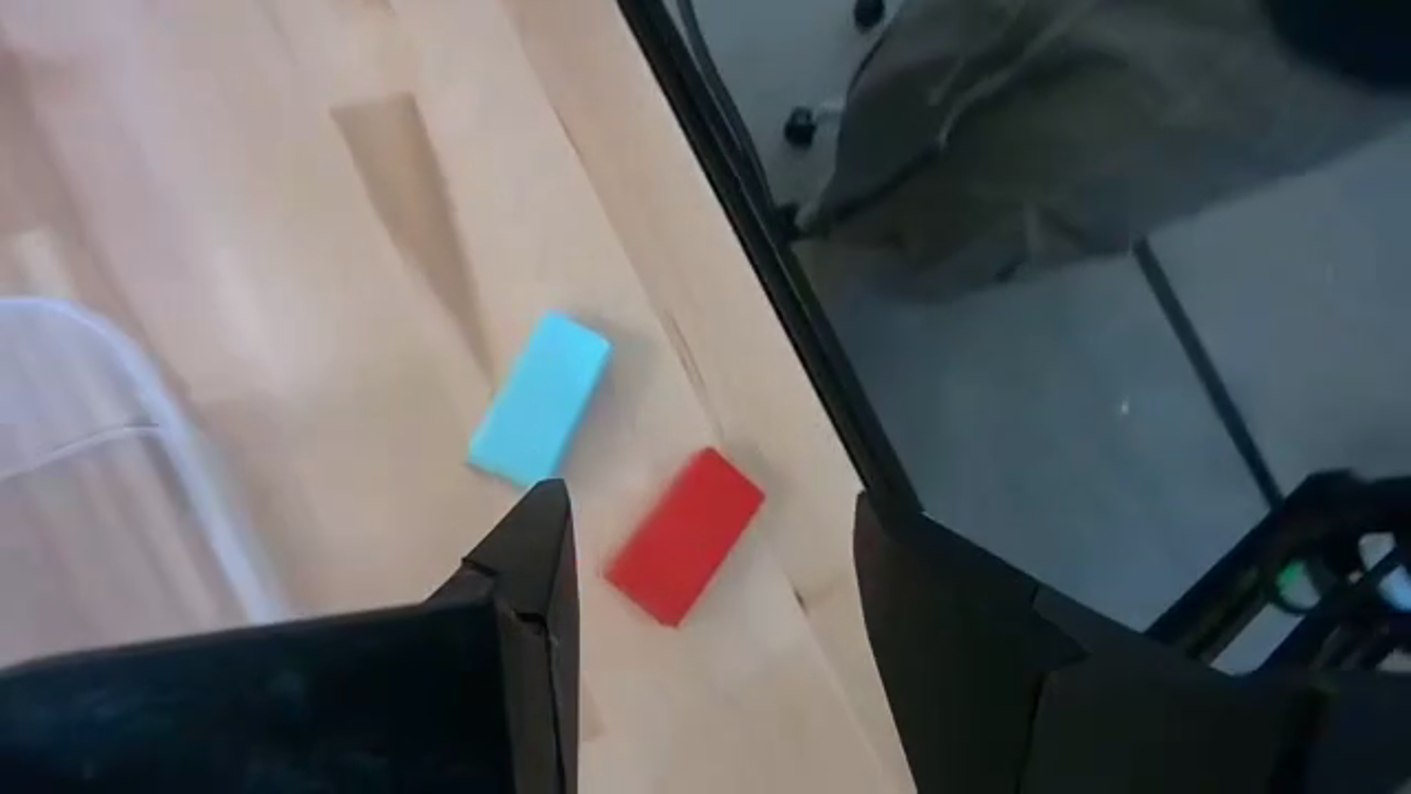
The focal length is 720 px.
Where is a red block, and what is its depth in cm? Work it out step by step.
Pixel: (669, 561)
Opposite edges: (638, 602), (737, 470)
Size in the image = sqrt((737 - 638)^2 + (602 - 470)^2) = 165 px
Physical size: about 6.1 cm
Distance = focal length * physical size / size in the image = 720 * 6.1 / 165 = 26.6 cm
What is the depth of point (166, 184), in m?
0.24
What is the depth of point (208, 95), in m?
0.25
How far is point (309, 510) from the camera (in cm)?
23.0
